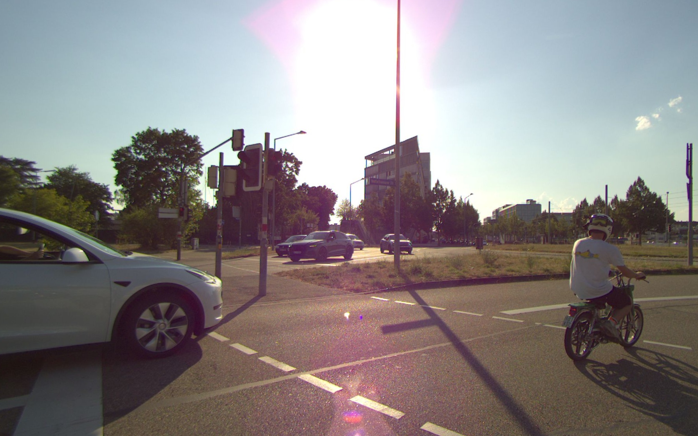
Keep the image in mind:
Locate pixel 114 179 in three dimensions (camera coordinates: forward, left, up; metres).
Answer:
(67.58, 40.58, 6.33)

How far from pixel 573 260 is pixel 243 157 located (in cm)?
667

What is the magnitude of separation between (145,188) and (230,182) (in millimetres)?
61090

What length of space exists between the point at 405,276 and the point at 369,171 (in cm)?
379

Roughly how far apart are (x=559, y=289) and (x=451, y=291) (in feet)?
14.8

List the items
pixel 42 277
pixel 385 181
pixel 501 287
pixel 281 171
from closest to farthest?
1. pixel 42 277
2. pixel 501 287
3. pixel 385 181
4. pixel 281 171

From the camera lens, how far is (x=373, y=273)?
1116cm

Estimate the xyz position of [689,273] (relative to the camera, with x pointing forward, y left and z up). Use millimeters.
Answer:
(13140, -11814, -1859)

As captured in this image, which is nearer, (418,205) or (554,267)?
(554,267)

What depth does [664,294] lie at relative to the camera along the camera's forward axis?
879 cm

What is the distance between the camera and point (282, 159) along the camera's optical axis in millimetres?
65563

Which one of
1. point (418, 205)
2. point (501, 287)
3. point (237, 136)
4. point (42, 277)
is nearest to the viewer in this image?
point (42, 277)

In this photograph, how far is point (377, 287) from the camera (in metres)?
9.19

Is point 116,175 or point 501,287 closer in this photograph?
point 501,287

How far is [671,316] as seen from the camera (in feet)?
21.5

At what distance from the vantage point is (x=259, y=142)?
851cm

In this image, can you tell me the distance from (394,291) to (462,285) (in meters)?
2.09

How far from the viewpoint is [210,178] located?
10915 millimetres

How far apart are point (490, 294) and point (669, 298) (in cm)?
392

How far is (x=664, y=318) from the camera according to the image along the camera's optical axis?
645cm

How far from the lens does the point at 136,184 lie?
68.1m

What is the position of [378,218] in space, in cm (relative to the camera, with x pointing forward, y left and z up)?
(6579, -518, -3)

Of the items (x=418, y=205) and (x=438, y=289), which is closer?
(x=438, y=289)
